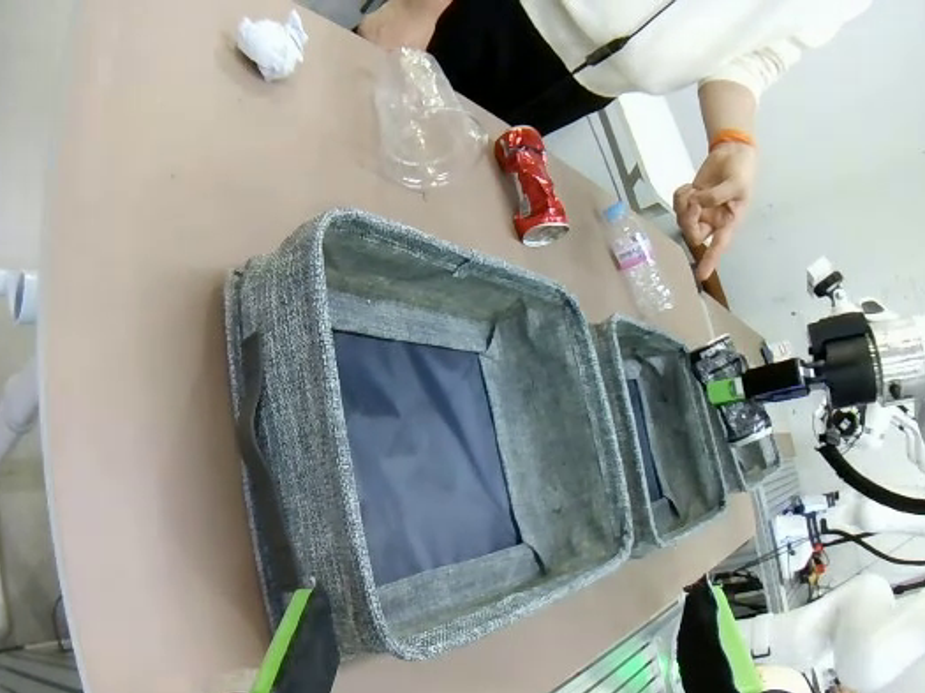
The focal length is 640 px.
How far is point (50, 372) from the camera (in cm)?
24.9
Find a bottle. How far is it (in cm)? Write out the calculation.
Location: (633, 251)
Edges: (610, 206), (662, 310)
Apparent size = sqrt((662 - 610)^2 + (310 - 206)^2) = 116 px
Actual size ≈ 16.8 cm
Depth = focal length * actual size / apparent size = 640 * 16.8 / 116 = 92.7 cm
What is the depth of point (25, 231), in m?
0.975
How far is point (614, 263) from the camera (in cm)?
86.7
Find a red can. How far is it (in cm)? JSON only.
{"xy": [520, 149], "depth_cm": 63.4}
